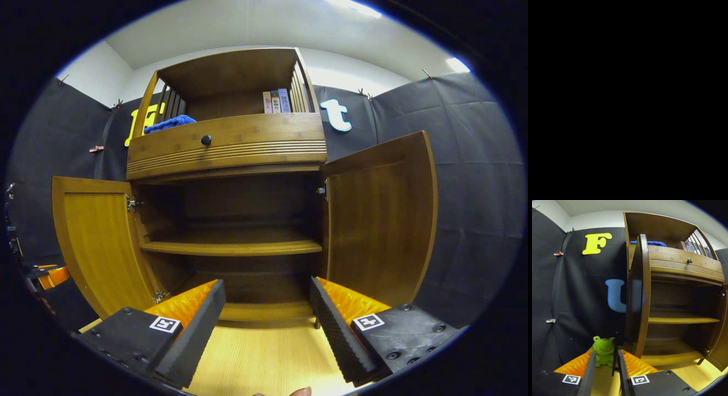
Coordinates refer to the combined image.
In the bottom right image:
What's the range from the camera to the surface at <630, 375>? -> 6.7 cm
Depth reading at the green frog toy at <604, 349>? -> 49.1 cm
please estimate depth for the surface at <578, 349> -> 79.8 cm
